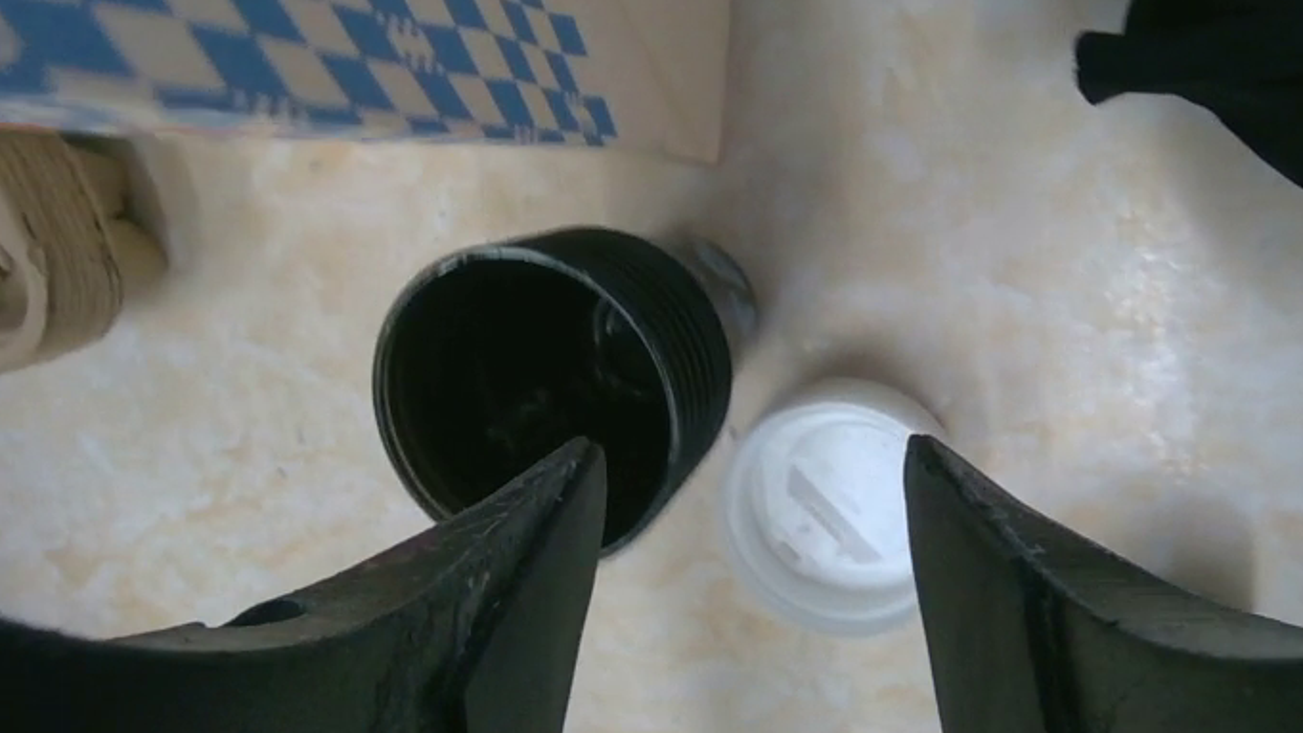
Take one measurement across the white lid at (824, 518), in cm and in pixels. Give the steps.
Real span ≈ 9.5 cm
Opposite edges: (809, 625), (844, 381)
Span in the image = √((844 − 809)² + (625 − 381)²) = 246 px
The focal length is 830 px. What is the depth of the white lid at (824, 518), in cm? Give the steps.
Depth = focal length × real span ÷ span in the image = 830 × 9.5 ÷ 246 = 32.1 cm
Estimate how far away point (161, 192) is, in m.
0.39
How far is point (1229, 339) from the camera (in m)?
0.30
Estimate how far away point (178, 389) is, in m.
0.42
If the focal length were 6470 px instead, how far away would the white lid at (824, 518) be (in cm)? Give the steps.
Depth = focal length × real span ÷ span in the image = 6470 × 9.5 ÷ 246 = 249.9 cm
